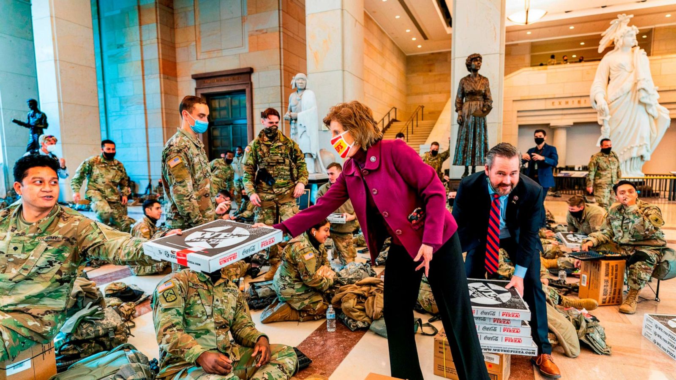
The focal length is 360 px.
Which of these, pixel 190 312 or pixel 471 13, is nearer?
pixel 190 312

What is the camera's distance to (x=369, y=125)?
5.79 ft

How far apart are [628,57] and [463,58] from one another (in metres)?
6.20

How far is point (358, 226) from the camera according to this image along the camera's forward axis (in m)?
5.26

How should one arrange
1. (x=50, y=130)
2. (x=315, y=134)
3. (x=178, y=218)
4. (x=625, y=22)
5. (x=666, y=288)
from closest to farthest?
(x=178, y=218)
(x=666, y=288)
(x=315, y=134)
(x=50, y=130)
(x=625, y=22)

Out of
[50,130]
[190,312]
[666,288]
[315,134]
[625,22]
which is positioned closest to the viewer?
[190,312]

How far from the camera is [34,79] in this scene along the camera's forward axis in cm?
978

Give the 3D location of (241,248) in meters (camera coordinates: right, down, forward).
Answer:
(-0.44, 0.27, 1.65)

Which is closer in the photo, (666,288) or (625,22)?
(666,288)

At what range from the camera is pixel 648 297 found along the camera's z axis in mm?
3562

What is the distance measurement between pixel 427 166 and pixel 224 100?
1131 centimetres

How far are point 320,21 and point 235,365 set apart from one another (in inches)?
262

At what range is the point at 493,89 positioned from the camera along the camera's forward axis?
6957 millimetres

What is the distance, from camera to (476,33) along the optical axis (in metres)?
6.99

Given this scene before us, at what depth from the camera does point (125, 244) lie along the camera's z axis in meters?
1.91

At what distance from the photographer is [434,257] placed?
5.85ft

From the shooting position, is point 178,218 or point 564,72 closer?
point 178,218

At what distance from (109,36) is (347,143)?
13.7 m

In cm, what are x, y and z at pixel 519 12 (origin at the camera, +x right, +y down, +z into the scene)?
(608, -596, 1200)

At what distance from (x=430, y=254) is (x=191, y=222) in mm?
2196

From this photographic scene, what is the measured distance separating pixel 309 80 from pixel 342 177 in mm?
5764

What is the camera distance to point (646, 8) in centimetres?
1309

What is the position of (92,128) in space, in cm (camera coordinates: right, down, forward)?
(-563, -142, 821)
